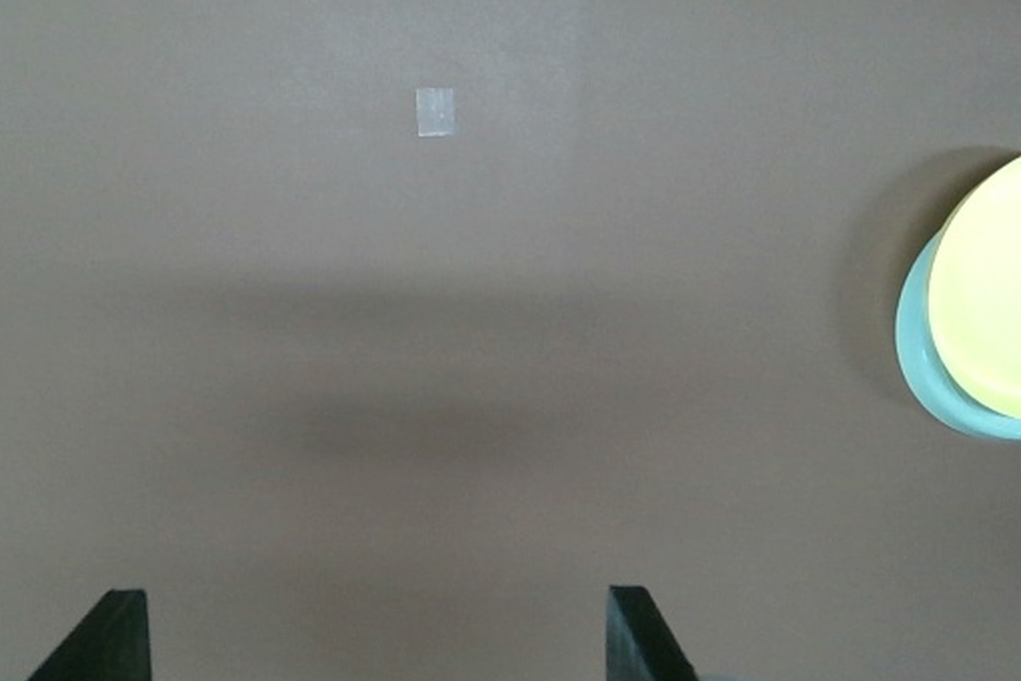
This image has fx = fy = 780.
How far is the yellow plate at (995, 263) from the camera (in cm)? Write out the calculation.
Real span ≈ 15.6 cm
Edge pixels: (994, 175), (994, 409)
Span in pixels = 409 - 175 = 234 px
Depth = focal length · real span / span in pixels = 780 · 15.6 / 234 = 52.0 cm
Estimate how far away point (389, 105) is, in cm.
50.3
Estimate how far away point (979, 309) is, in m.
0.51
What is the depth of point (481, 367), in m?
0.54
